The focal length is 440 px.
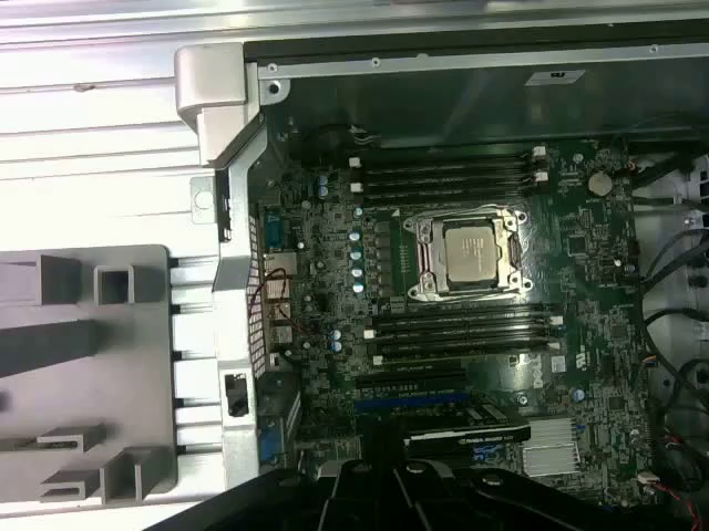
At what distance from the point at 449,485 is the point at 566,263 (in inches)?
11.81

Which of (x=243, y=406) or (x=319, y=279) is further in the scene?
(x=319, y=279)

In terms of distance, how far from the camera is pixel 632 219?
14.25 inches

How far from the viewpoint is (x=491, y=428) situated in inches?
11.25

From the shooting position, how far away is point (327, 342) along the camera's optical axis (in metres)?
0.354

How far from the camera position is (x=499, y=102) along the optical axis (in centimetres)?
27.6

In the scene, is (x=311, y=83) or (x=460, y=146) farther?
(x=460, y=146)

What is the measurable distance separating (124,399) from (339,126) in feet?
0.923

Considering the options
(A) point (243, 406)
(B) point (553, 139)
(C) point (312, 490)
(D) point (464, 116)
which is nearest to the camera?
(C) point (312, 490)

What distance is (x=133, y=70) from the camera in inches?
14.92

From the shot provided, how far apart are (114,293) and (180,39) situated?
8.95 inches

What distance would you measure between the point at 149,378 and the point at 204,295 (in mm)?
82

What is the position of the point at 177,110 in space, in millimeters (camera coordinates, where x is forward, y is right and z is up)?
(215, -86, 80)

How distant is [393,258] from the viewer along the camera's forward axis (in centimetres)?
35.8

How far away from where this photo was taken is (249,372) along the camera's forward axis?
8.03 inches

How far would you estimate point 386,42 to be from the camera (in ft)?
0.689

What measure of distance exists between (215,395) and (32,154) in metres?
0.262

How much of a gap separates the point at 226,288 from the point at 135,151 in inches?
9.51

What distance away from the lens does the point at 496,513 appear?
4.22 inches

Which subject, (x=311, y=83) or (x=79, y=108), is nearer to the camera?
(x=311, y=83)

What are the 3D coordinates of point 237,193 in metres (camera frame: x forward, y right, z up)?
(0.222, -0.058, 0.040)

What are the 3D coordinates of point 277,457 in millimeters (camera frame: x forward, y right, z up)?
(242, -42, -103)

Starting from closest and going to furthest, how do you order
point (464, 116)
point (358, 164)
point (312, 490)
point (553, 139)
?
point (312, 490)
point (464, 116)
point (358, 164)
point (553, 139)
